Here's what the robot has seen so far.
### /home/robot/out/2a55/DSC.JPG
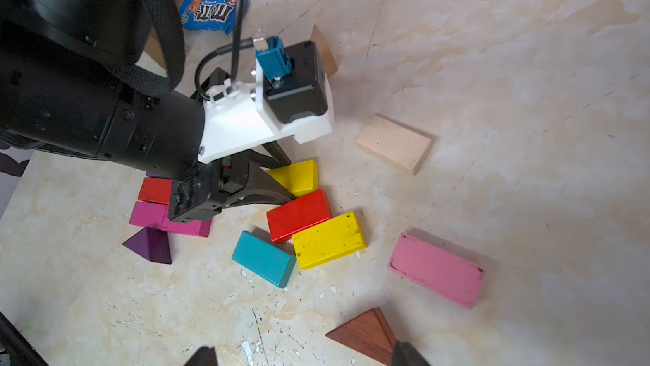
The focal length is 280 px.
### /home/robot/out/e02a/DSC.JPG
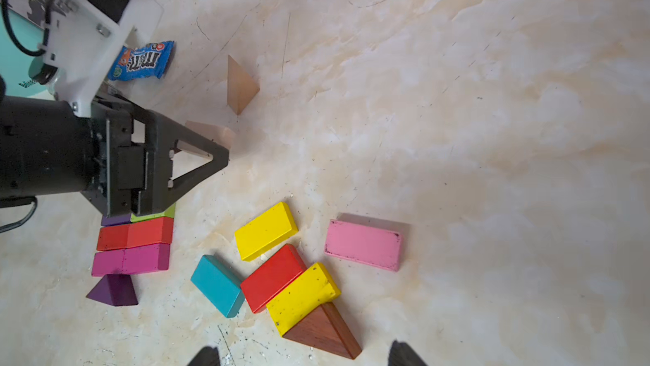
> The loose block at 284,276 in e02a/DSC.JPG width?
0.029m
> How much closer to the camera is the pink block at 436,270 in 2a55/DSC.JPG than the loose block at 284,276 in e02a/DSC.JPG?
0.045m
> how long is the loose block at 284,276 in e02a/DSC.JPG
0.064m
